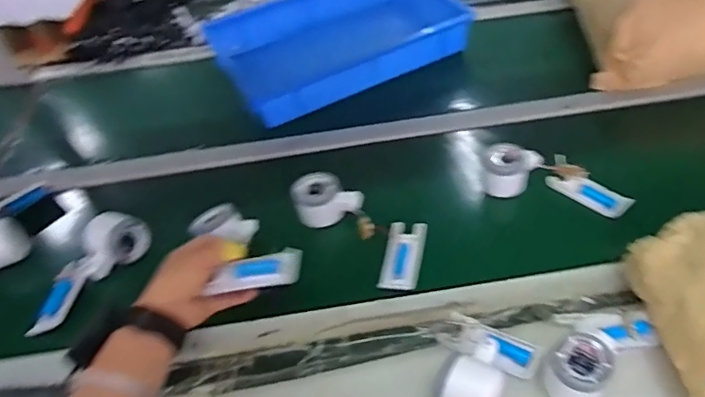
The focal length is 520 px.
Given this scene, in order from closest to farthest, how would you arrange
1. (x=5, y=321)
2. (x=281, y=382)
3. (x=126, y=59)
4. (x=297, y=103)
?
(x=281, y=382) → (x=297, y=103) → (x=5, y=321) → (x=126, y=59)

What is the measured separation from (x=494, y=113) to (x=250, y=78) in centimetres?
48.3

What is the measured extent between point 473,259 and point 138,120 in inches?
26.92

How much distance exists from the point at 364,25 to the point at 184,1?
42.6 cm

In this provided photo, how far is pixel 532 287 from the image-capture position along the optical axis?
0.584 m

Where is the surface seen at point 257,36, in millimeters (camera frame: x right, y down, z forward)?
(-173, -304, 1059)

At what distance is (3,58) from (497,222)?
101.1cm

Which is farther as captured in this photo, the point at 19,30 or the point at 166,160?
the point at 19,30

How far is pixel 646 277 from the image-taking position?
492 millimetres

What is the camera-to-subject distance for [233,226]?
667mm

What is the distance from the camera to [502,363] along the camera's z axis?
1.627 ft

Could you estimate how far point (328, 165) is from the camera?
813 mm

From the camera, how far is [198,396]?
1.819 feet

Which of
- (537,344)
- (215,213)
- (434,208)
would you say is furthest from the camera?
(434,208)

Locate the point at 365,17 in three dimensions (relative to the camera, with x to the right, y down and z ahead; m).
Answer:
(0.034, -0.367, 1.110)

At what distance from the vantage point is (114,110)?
42.61 inches

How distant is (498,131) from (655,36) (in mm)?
265

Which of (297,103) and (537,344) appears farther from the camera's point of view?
(297,103)

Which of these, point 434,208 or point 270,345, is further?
point 434,208

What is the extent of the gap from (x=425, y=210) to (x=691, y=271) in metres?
0.426

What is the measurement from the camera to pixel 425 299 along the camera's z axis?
599 millimetres

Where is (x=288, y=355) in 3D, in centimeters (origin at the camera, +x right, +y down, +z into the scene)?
(-6.8, 17.6, 58.2)

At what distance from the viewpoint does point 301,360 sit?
0.573 m
